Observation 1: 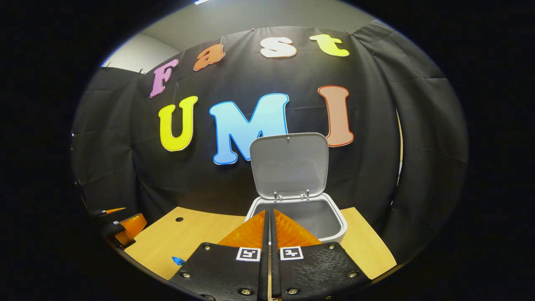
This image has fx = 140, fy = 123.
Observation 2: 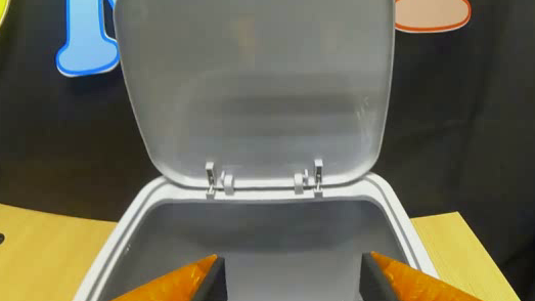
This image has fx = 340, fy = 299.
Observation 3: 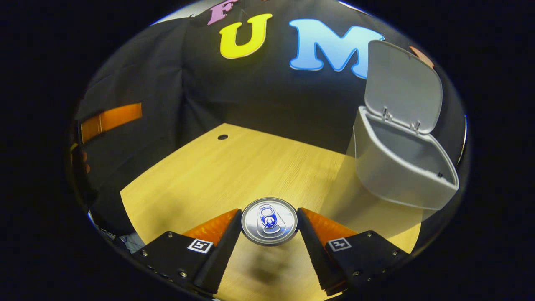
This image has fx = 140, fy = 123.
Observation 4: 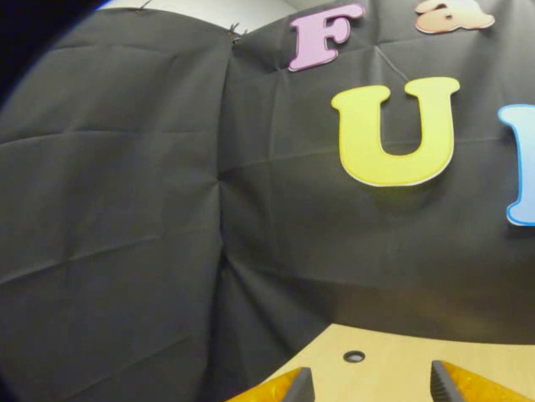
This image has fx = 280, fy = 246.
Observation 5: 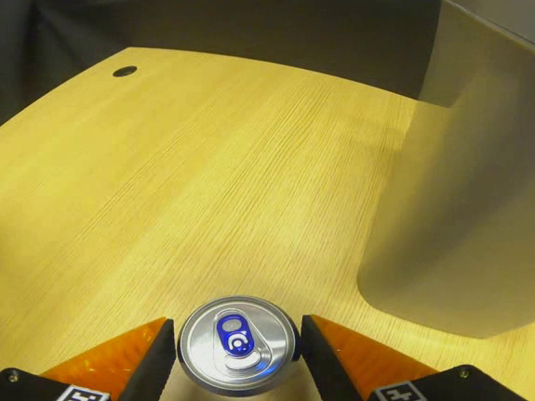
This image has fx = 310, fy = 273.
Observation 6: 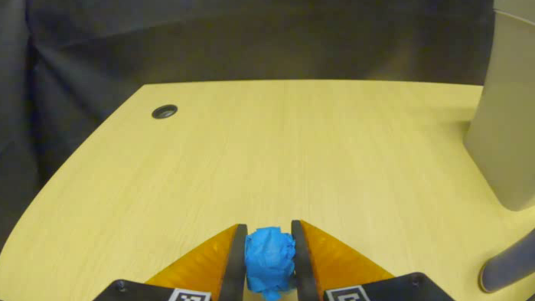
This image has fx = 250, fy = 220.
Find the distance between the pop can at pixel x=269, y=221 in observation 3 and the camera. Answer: About 121mm
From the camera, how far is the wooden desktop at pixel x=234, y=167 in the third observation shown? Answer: About 462mm
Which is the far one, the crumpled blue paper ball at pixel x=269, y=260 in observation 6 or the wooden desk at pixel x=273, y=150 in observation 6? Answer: The wooden desk
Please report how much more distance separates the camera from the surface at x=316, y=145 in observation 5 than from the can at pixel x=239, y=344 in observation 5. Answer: About 248mm
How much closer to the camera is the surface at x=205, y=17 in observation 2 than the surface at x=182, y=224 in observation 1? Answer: 335mm
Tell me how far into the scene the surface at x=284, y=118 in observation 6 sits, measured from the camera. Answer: About 482mm
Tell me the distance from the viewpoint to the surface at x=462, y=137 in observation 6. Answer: About 393mm
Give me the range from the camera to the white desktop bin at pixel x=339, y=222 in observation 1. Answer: About 197mm
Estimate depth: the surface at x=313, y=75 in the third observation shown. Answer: About 363mm
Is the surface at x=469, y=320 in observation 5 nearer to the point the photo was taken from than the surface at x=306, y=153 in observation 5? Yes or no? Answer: Yes
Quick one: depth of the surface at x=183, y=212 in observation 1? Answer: About 638mm
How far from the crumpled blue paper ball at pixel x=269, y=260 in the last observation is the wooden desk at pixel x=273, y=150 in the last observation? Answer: About 307mm
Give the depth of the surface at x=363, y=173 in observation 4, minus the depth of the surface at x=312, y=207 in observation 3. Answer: 352mm
